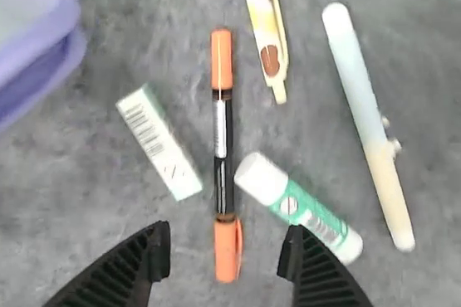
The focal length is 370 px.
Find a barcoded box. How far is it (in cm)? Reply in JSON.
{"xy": [159, 143], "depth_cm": 19.6}
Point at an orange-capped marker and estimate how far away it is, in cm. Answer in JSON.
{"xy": [218, 139], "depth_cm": 20.8}
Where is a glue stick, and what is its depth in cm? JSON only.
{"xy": [296, 206], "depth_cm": 20.8}
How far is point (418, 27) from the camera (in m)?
0.195
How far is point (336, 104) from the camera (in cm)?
20.7
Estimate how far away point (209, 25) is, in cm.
19.3
